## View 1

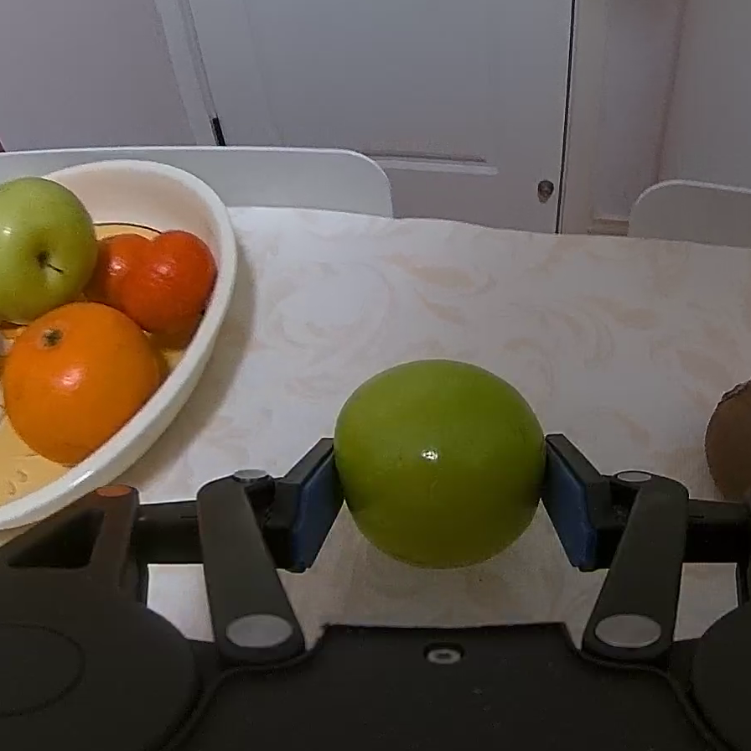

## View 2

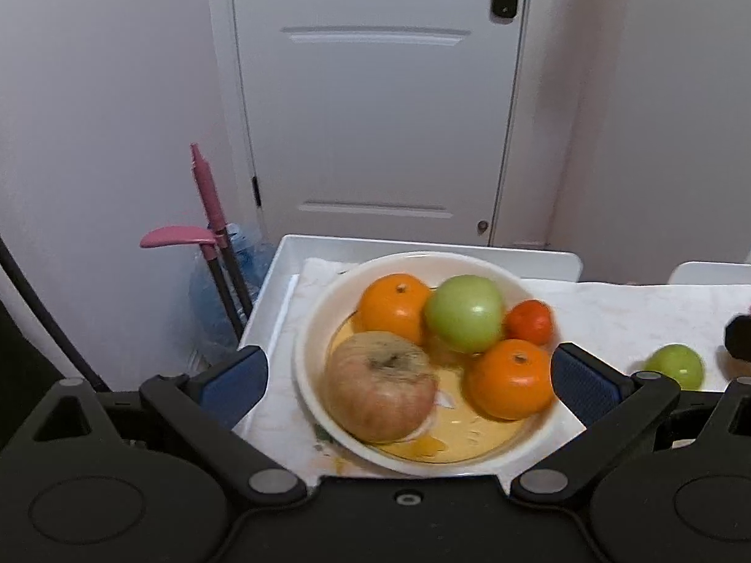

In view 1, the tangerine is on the left.
